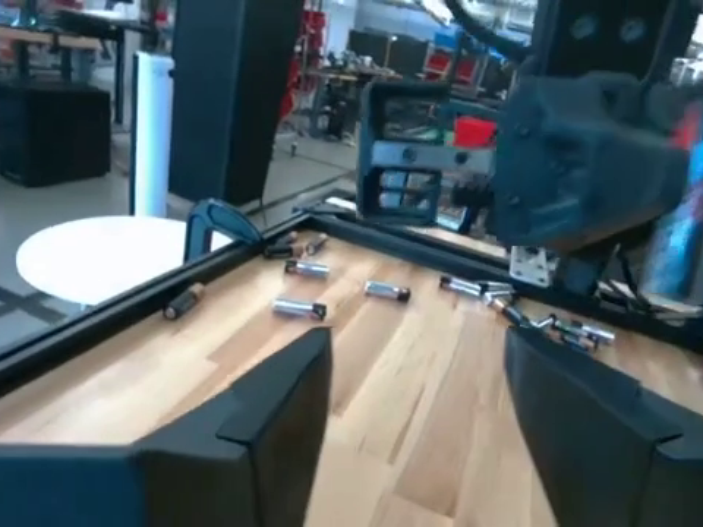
How far is the surface at (84, 436) from where the picture was taken?
A. 43.9 cm B. 11.3 cm C. 17.7 cm D. 27.9 cm
Answer: D
Give me the depth of the surface at (561, 170).
A. 15.4 cm B. 7.2 cm C. 3.4 cm D. 33.0 cm
Answer: A
The surface at (107, 302) is further than the surface at (583, 40) by how much?
A. 19.4 cm B. 35.6 cm
Answer: A
